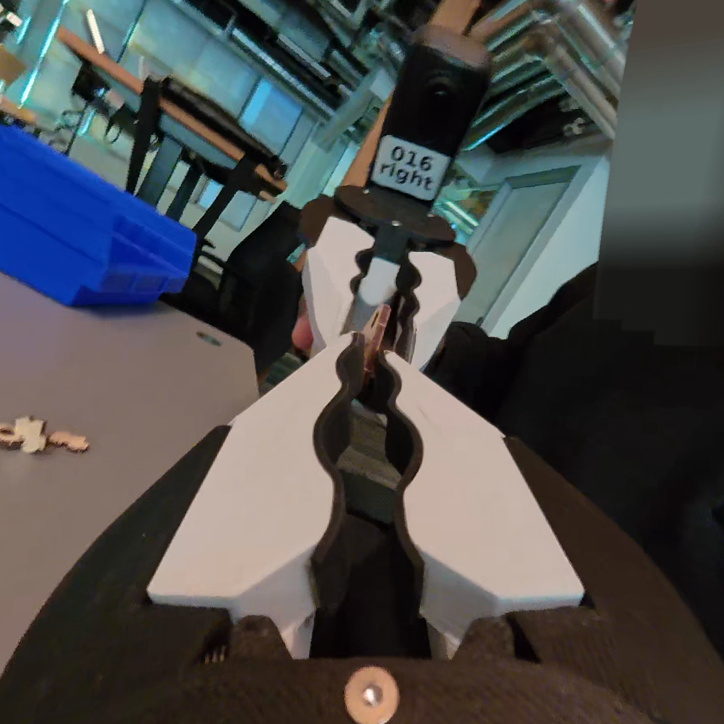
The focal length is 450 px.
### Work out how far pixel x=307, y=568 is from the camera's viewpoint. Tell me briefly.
It's about 67 mm away.

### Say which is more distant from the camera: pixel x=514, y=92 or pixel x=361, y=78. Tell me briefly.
I think pixel x=361, y=78.

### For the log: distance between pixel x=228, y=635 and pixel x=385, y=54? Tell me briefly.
Around 4457 mm.

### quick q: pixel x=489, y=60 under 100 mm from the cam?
No.

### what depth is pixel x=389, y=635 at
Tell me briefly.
It's roughly 216 mm from the lens.

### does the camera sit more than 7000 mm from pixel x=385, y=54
No.

